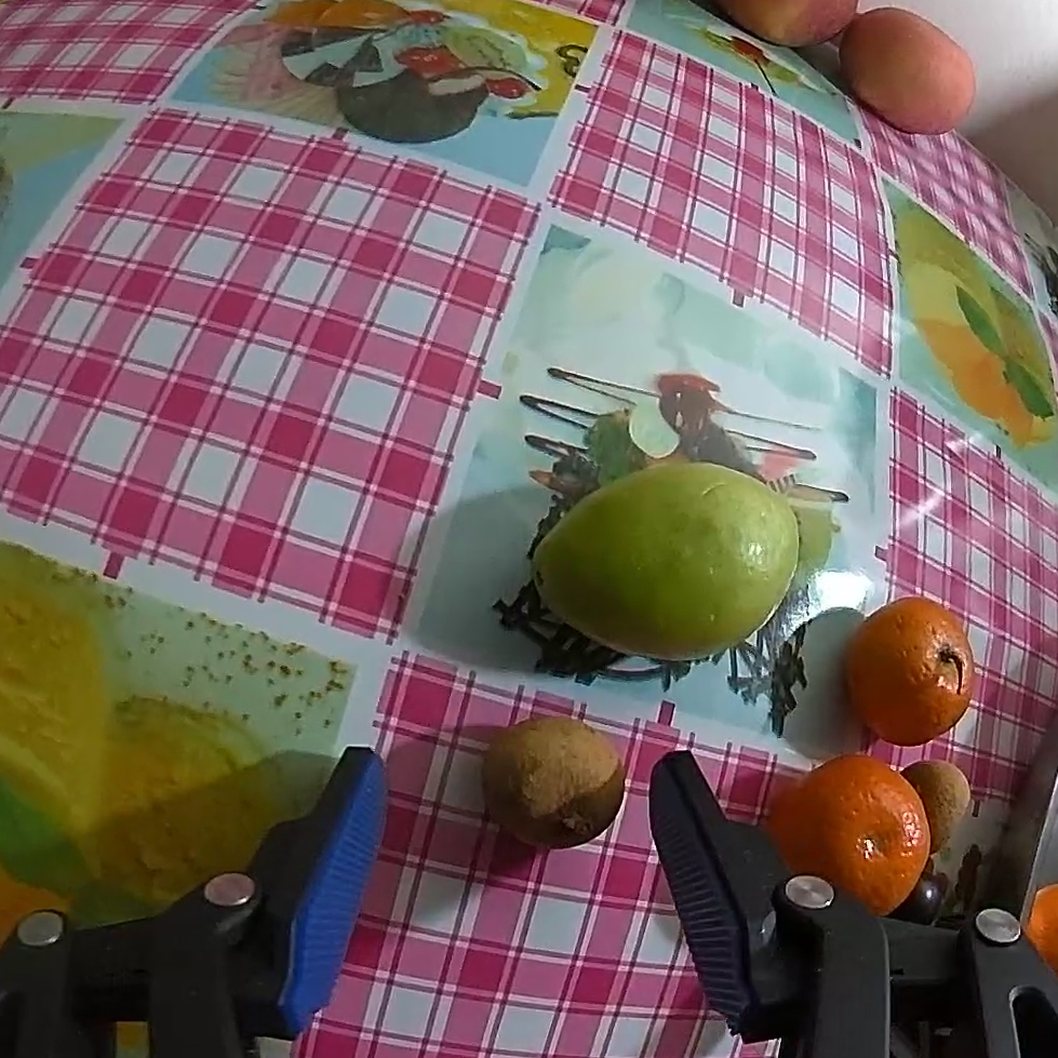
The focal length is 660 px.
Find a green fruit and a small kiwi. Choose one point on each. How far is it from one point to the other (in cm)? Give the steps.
Green fruit: pixel (671, 561), depth ~ 11.7 cm
Small kiwi: pixel (551, 775), depth ~ 11.4 cm
Offset in the image plane ~ 4.3 cm
Depth offset = 11.7 - 11.4 = 0.3 cm
Total distance = sqrt(offset in the image plane**2 + depth offset**2) = sqrt(4.3**2 + 0.3**2) = 4.3 cm
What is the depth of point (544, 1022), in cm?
12.6
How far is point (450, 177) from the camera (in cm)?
15.7
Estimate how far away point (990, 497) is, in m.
0.193
